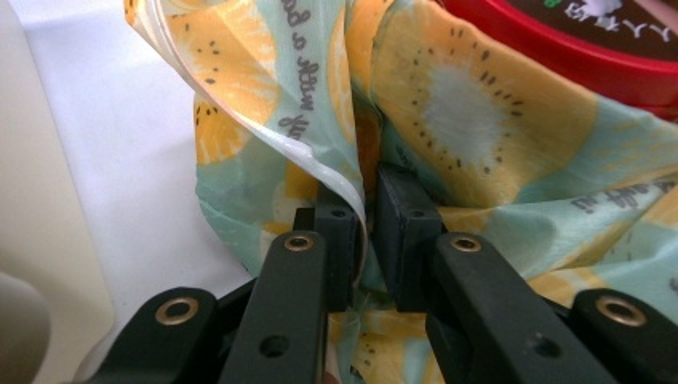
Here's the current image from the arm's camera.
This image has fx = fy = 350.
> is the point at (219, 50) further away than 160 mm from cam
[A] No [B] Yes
A
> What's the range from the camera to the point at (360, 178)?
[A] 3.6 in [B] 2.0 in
A
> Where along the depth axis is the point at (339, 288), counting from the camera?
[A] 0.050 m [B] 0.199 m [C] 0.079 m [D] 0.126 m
C
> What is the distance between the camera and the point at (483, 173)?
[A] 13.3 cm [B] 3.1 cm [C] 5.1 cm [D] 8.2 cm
D
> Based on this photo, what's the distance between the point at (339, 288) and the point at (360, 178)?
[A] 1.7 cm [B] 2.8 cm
B
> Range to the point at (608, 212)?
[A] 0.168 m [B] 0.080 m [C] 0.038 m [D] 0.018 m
B
